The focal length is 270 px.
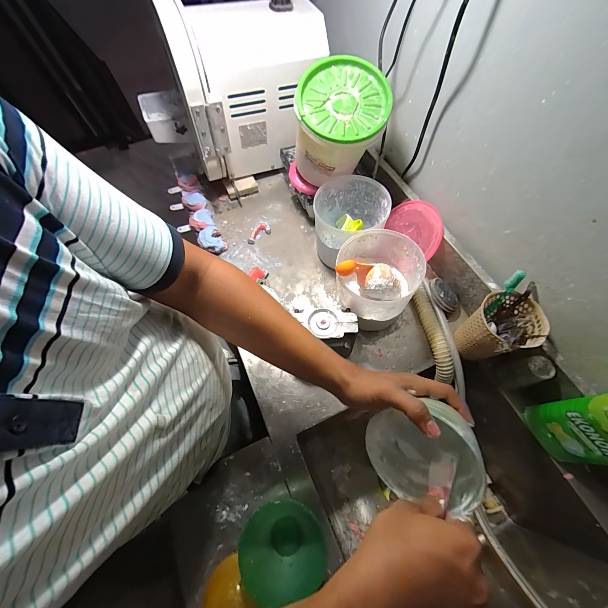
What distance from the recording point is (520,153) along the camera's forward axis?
42.8cm

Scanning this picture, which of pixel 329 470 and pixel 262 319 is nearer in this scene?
pixel 262 319

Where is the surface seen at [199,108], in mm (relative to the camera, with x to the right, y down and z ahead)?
(-212, -396, 551)

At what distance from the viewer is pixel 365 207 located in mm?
650

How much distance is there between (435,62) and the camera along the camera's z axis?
18.29 inches

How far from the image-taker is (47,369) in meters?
0.201

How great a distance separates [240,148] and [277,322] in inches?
22.13

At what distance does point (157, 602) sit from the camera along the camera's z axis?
617 mm

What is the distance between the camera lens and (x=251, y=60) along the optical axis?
581 mm

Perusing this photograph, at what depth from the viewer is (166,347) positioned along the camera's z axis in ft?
1.108

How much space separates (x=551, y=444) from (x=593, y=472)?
8.2cm

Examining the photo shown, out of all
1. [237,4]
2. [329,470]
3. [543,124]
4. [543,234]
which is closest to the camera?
[543,124]

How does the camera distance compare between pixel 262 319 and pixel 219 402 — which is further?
pixel 219 402

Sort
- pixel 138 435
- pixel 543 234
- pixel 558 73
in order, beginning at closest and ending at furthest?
pixel 138 435 < pixel 558 73 < pixel 543 234

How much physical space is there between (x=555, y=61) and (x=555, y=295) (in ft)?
1.066

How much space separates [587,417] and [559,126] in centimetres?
40.8

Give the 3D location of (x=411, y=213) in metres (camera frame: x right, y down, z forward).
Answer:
(0.246, -0.206, 0.622)

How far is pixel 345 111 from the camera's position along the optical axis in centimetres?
50.1

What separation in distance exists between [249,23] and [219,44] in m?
0.079

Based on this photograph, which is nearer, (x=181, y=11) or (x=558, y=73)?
(x=558, y=73)

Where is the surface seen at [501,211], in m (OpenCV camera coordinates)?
(0.345, -0.163, 0.477)

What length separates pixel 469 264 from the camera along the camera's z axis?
0.547 meters

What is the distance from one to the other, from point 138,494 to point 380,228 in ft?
1.708
